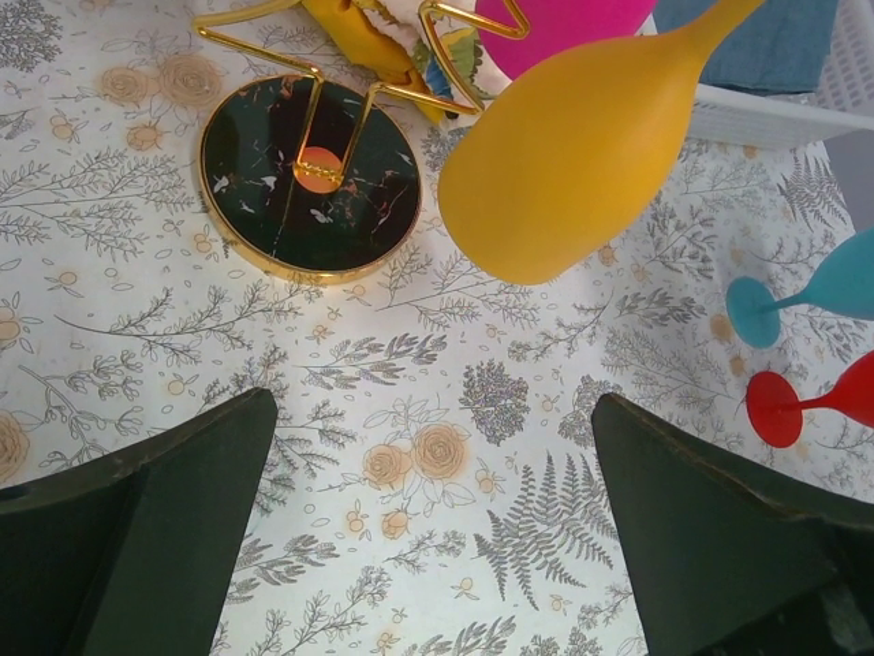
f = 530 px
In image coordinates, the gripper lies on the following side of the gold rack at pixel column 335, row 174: right.
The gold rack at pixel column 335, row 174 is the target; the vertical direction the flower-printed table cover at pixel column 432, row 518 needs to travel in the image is up.
